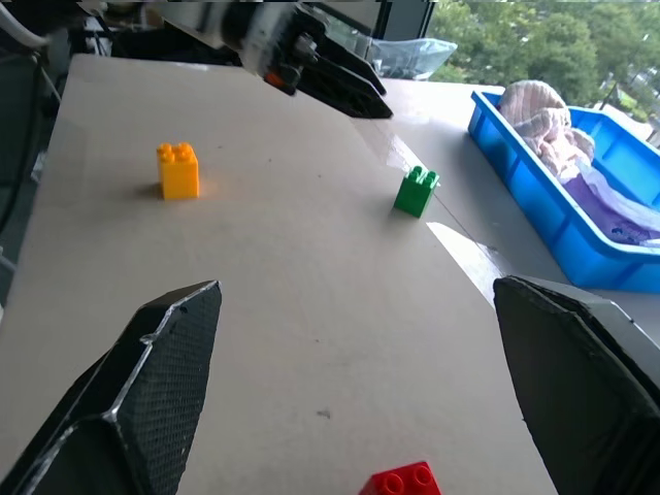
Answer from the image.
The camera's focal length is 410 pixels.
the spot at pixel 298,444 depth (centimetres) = 22
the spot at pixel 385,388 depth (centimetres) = 25
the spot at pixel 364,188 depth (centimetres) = 43
